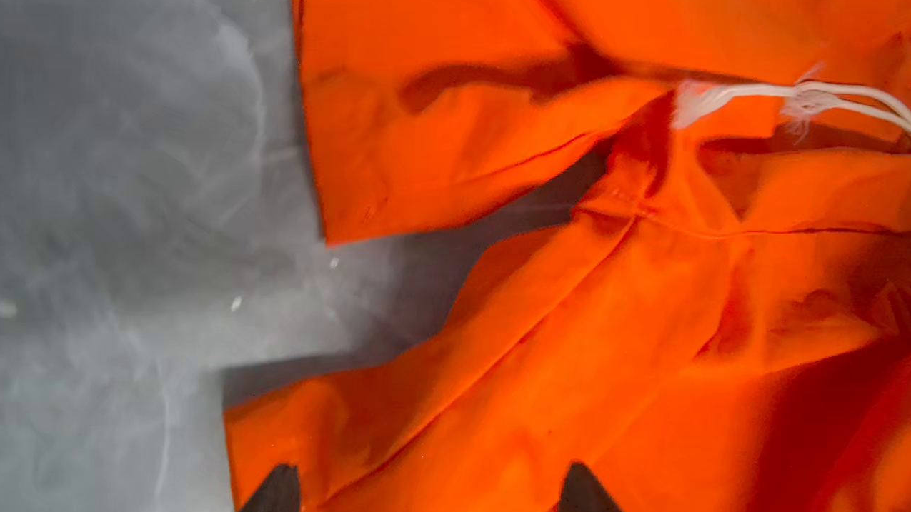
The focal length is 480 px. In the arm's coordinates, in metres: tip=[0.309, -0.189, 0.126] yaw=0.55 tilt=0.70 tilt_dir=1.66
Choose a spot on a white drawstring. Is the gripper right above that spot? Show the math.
White drawstring: pixel (815, 96)
Going straight down, the gripper lands at: (343, 402)
Error right in the image ≈ 0.296 m
Error up in the image ≈ 0.152 m
Image right, in the arm's axes = (cos(yaw), sin(yaw)) = (cos(0.55), sin(0.55)) = (0.853, 0.523)
Image up, in the arm's axes = (-sin(yaw), cos(yaw)) = (-0.523, 0.853)
Move = error right * image right + error up * image up = 0.296 * (0.853, 0.523) + 0.152 * (-0.523, 0.853) = (0.173, 0.284) m
Target = tip + move = (0.309, -0.189) + (0.173, 0.284) = (0.482, 0.095) m
Length of the move = sqrt(0.173^2 + 0.284^2) = 0.333 m
Lined up (within 0.02 m)? 0.333 >= 0.02, so no
